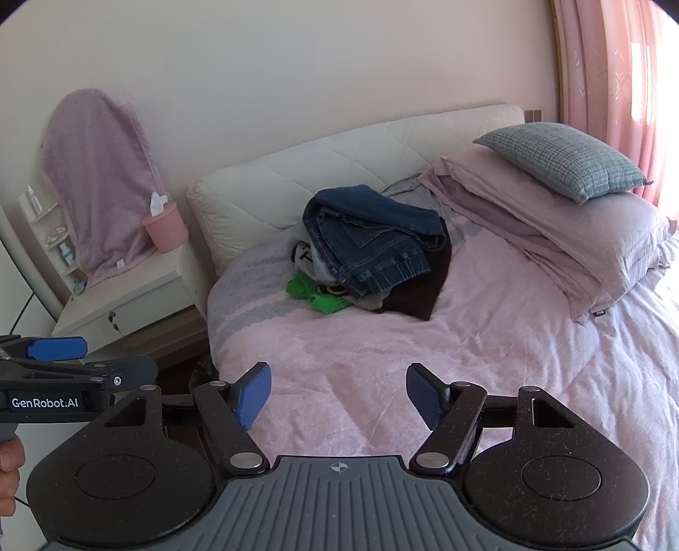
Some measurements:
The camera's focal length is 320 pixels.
What's the depth to the spot at [365, 103] (millimeters)? A rough figure will do. 1037
dist the spot at [365, 103] to the spot at [534, 144] (millimeters)? A rough figure will do. 663
Which sits further from the lens, the spot at [118, 313] or the spot at [315, 228]? spot at [118, 313]
